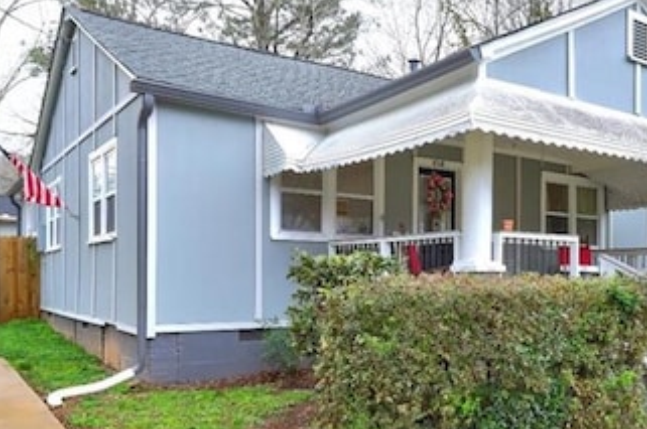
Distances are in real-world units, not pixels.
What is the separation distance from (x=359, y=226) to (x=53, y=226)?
804cm

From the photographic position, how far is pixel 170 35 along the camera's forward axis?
11.9 metres

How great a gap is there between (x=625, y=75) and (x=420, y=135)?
14.2 feet

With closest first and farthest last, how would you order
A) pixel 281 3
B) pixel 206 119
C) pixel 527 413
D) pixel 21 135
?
1. pixel 527 413
2. pixel 206 119
3. pixel 281 3
4. pixel 21 135

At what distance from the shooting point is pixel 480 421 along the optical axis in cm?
415

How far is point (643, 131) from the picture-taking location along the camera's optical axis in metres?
8.51

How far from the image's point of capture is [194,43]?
11735 mm

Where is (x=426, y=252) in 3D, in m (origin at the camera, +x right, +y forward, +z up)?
(1.34, 8.30, -0.50)

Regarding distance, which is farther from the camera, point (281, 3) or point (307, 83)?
point (281, 3)

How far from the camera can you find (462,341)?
4.12 metres

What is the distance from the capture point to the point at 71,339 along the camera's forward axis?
1306cm

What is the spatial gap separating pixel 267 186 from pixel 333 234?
117 centimetres

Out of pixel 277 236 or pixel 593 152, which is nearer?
pixel 593 152

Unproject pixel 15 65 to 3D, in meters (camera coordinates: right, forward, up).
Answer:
(-9.36, 22.78, 4.50)

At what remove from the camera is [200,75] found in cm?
975

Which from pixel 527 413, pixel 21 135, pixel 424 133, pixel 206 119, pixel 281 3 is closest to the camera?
pixel 527 413

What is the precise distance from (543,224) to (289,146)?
5.27 metres

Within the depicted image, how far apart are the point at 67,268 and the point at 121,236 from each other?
168 inches

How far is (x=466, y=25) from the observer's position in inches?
818

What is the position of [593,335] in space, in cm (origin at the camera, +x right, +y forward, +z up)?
(193, 438, -86)

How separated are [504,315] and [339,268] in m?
3.08

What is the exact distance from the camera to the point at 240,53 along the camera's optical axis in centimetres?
1208

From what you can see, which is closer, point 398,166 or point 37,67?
point 398,166
